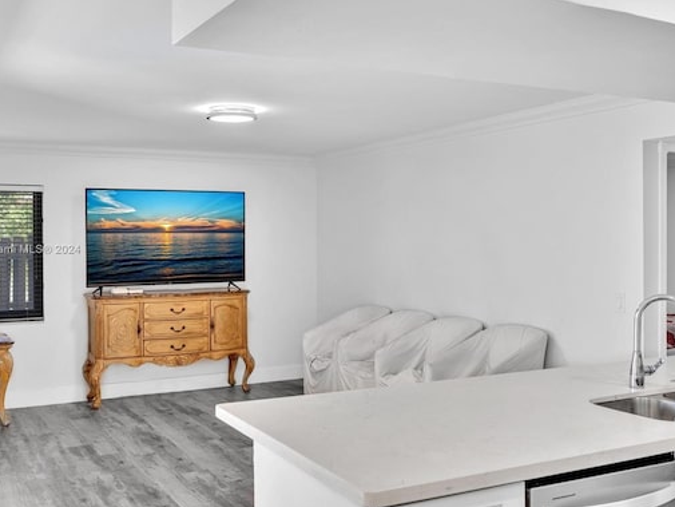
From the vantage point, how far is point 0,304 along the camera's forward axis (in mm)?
6812

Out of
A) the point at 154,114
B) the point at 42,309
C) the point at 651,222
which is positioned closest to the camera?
the point at 651,222

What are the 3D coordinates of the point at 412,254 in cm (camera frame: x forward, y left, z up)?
(657, -65, -1)

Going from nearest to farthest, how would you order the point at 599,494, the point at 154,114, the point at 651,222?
the point at 599,494 → the point at 651,222 → the point at 154,114

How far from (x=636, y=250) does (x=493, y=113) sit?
4.62ft

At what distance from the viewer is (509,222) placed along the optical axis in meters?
5.43

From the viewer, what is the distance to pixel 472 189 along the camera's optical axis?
5.80m

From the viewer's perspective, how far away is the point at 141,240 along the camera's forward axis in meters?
7.22

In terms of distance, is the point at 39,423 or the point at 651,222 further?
the point at 39,423

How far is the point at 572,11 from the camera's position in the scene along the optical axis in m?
1.94

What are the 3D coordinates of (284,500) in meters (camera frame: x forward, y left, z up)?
(2.25, 0.16, -0.73)

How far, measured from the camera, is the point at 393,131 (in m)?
6.18

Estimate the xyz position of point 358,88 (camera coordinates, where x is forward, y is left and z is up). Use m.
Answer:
(4.44, -0.13, 0.96)

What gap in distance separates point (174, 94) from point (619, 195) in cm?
274

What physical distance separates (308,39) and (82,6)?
3.94 feet

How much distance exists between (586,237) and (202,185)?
409 cm

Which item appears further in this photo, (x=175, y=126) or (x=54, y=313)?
(x=54, y=313)

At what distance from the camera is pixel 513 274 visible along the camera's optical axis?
5.40 metres

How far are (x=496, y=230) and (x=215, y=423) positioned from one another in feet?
8.79

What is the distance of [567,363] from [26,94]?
12.3 ft

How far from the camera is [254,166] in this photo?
25.8 ft

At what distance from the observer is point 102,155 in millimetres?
7146

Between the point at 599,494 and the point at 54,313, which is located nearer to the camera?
the point at 599,494
